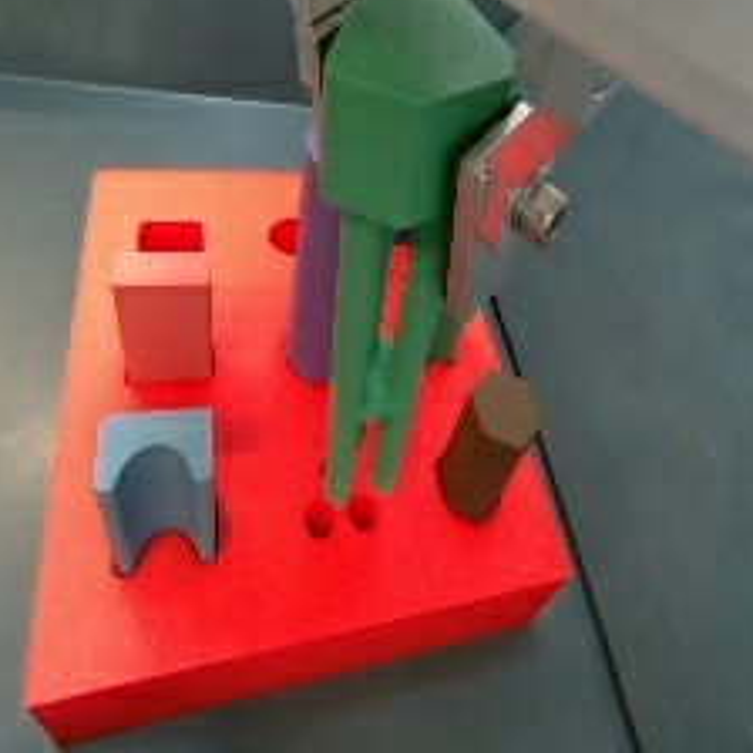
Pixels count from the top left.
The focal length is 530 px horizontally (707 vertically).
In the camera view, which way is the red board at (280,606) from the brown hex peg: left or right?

left

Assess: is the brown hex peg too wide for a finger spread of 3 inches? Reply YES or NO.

NO

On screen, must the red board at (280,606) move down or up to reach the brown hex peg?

up

